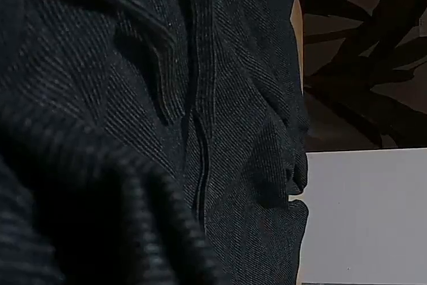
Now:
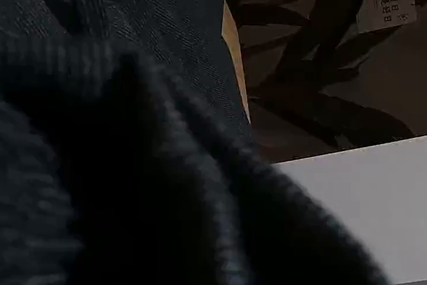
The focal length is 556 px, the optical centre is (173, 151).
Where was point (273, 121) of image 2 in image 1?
[323, 112]
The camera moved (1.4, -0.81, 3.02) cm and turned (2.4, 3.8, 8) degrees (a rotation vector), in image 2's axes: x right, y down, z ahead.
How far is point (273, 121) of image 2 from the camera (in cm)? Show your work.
In image 1: (323, 112)
Lens distortion: small
With the camera's turn undone = (323, 112) rotated by (-2.4, -3.8, -8) degrees = (279, 118)
Parallax in x = 279 - 273 = 6 px, too small to triangulate
Depth ≈ 126.2 cm
